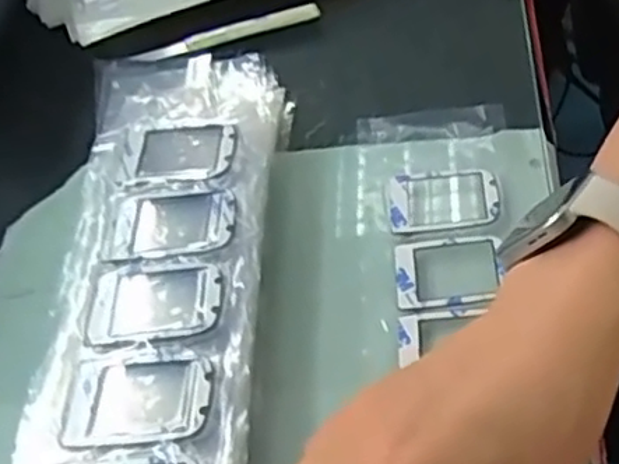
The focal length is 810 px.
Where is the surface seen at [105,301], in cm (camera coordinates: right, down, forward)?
(-8.0, 2.8, 34.2)

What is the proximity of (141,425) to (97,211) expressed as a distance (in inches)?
4.37

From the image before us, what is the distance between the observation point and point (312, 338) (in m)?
0.357

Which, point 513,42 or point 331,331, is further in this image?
point 513,42

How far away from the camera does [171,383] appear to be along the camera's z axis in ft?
1.027

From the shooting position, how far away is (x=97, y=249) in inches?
14.25

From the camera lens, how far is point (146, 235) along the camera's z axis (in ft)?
1.200

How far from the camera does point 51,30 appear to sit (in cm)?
51.2

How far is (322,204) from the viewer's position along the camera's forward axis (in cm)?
39.6

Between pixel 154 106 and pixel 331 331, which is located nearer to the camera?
pixel 331 331

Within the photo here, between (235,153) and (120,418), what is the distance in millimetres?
132

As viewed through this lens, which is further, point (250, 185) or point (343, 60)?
point (343, 60)

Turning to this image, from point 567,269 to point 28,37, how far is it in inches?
14.68

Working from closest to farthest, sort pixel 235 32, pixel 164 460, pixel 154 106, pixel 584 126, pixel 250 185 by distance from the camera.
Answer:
pixel 164 460 → pixel 250 185 → pixel 154 106 → pixel 235 32 → pixel 584 126

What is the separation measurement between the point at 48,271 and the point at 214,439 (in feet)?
0.495

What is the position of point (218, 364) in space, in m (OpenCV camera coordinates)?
(-0.033, 0.050, 0.314)

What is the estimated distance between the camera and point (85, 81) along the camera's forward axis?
0.495 m

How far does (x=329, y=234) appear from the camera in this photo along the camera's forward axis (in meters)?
0.387

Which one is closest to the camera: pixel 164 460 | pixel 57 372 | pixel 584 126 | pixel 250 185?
pixel 164 460

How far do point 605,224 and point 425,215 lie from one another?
124mm

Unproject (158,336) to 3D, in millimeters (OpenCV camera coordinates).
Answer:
(-57, 41, 328)

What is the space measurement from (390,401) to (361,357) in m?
0.099

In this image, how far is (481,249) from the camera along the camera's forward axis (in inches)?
14.25
